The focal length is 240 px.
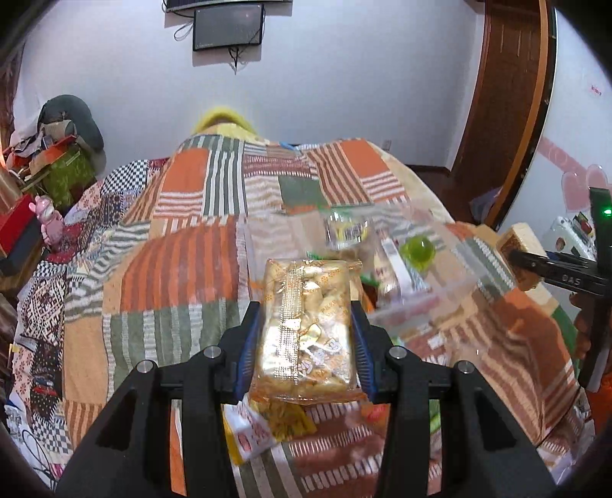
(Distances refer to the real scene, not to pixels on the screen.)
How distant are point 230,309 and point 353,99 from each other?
1.647 m

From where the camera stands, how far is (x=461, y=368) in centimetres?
6.1

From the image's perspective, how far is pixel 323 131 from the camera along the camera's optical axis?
1.531 meters

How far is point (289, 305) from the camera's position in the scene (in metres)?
0.108

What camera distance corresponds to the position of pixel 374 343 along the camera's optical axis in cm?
8.4

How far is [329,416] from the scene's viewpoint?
17.4 cm

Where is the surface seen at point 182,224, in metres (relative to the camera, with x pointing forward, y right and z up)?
(0.452, -0.267, 0.050)

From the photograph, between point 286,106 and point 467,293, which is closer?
point 467,293

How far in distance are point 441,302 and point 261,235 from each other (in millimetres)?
283

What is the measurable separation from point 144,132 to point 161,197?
3.668 feet

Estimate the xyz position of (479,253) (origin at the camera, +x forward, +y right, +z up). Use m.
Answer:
(0.333, 0.303, -0.009)

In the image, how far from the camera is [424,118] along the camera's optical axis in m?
1.629

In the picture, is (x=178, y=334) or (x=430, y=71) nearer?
(x=178, y=334)

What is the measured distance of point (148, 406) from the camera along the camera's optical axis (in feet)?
0.146

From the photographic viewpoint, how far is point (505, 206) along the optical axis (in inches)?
38.83

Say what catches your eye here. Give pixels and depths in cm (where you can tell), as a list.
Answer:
- pale wrapped block (516, 245)
- golden snack pack (305, 330): 10.0 cm
- patchwork blanket (183, 267): 27.8 cm
- green round jelly (420, 248): 28.7 cm
- clear plastic box (420, 287)

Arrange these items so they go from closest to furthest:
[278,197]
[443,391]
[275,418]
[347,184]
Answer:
1. [443,391]
2. [275,418]
3. [278,197]
4. [347,184]

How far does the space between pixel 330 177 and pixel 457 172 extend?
2.004m
